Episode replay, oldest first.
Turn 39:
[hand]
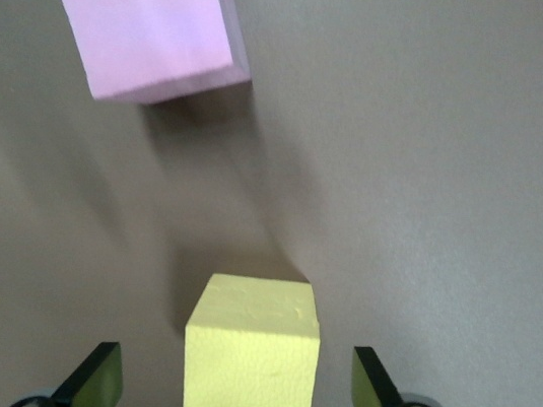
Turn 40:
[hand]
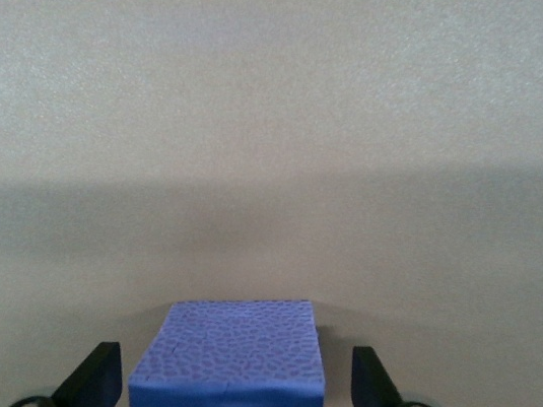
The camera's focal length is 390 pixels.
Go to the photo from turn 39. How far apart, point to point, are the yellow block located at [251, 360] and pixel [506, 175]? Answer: 16.1 cm.
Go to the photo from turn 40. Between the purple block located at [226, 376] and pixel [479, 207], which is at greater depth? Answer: Pixel [479, 207].
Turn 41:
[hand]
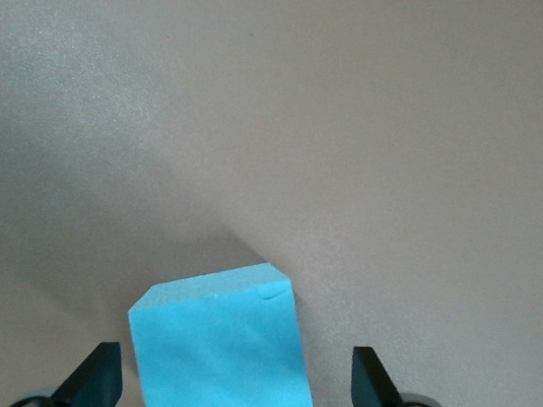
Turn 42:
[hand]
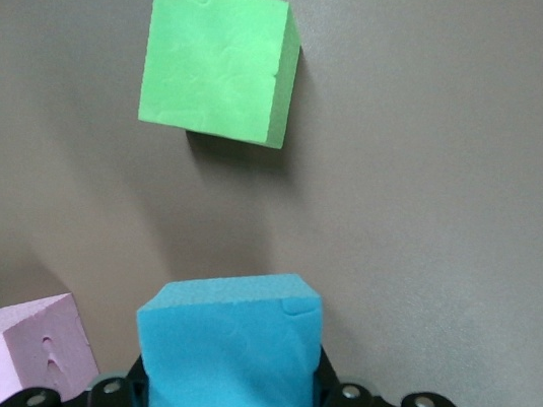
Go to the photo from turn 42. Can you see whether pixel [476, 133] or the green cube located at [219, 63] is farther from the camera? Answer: Pixel [476, 133].
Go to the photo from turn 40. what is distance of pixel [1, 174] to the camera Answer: 15.9 cm.
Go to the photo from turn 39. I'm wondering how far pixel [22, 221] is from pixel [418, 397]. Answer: 26.2 cm.
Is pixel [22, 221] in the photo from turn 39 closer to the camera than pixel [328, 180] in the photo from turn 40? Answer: No.
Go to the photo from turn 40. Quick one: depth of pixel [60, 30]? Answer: 14.9 cm.
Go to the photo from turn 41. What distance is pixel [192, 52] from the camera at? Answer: 19.9 cm.
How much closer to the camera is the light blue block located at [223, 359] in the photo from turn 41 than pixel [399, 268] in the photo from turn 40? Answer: 2.5 cm.
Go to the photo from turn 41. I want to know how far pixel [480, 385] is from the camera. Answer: 21.5 cm.
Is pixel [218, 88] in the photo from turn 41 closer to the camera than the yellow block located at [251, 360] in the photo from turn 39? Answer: No.
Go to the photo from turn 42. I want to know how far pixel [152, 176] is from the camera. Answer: 24.2 cm.
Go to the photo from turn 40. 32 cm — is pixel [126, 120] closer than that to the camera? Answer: Yes.
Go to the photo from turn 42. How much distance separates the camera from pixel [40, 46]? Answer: 24.1 cm.
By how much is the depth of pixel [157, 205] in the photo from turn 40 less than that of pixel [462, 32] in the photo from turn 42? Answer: 5.3 cm.
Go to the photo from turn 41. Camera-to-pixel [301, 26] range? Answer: 20.8 cm.
